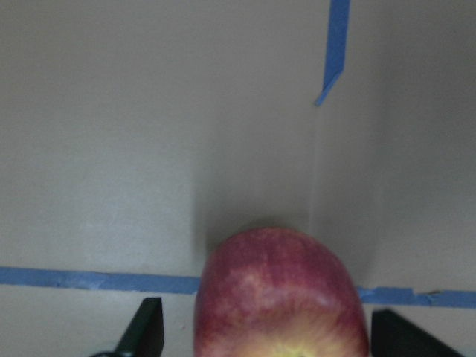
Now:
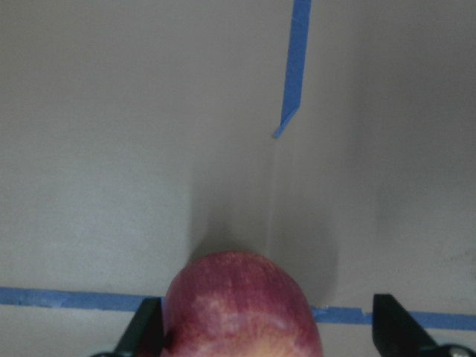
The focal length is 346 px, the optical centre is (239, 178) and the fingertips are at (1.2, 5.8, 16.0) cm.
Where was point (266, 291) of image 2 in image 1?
[305, 266]
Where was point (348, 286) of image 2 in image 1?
[397, 265]
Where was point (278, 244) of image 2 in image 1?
[321, 219]
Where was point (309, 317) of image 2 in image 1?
[352, 294]
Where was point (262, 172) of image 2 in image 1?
[303, 143]
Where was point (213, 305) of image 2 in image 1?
[248, 279]
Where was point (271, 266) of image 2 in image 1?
[311, 241]
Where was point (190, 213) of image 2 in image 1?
[228, 189]
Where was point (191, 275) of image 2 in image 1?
[226, 250]
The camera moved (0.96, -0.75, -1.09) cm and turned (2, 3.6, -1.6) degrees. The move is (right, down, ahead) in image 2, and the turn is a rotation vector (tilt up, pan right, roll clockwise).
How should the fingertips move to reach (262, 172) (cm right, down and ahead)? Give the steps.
Same point in image 1: (303, 143)
Lens distortion: small
Corrected for the turn = (303, 143) rotated by (-2, -3.6, 1.6) degrees = (281, 157)
Shift in x = 281 − 262 = 19 px
Pixels from centre = 281 − 239 = 42 px
Depth = (focal length × move right − pixels from centre × move ahead) ÷ shift = (346 × 0.96 − 42 × (-1.09)) ÷ 19 = (332.16 − (-45.78)) ÷ 19 = 377.94 ÷ 19 = 19.9 cm
Right of the camera = (x − centre x) × depth ÷ focal length = (262 − 239) × 19.9 ÷ 346 = 1.3 cm
Down from the camera = (y − centre y) × depth ÷ focal length = (172 − 178) × 19.9 ÷ 346 = -0.3 cm
Offset = (right, down, depth) − fingertips = (1.3, -0.3, 19.9) − (1.2, 5.8, 16.0) = (0.1, -6.1, 3.9) cm
If I closed now, would that point be between the fingertips? no
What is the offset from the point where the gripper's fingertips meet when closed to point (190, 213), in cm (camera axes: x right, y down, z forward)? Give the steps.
Same point in image 1: (228, 189)
Lens distortion: small
Corrected for the turn = (228, 189) rotated by (-2, -3.6, 1.6) degrees = (206, 201)
Shift in x = 206 − 190 = 16 px
Pixels from centre = 206 − 239 = -33 px
Depth = (focal length × move right − pixels from centre × move ahead) ÷ shift = (346 × 0.96 − (-33) × (-1.09)) ÷ 16 = (332.16 − 35.97) ÷ 16 = 296.19 ÷ 16 = 18.5 cm
Right of the camera = (x − centre x) × depth ÷ focal length = (190 − 239) × 18.5 ÷ 346 = -2.6 cm
Down from the camera = (y − centre y) × depth ÷ focal length = (213 − 178) × 18.5 ÷ 346 = 1.9 cm
Offset = (right, down, depth) − fingertips = (-2.6, 1.9, 18.5) − (1.2, 5.8, 16.0) = (-3.8, -3.9, 2.5) cm
If I closed now, would that point be between the fingertips? no
